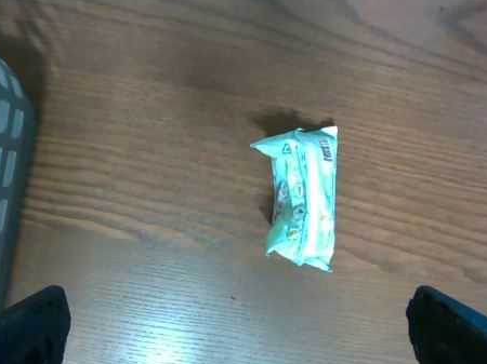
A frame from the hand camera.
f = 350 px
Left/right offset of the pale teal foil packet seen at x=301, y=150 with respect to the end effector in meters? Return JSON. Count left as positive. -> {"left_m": -0.054}
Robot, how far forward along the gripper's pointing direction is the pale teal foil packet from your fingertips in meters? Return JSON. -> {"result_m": 0.196}
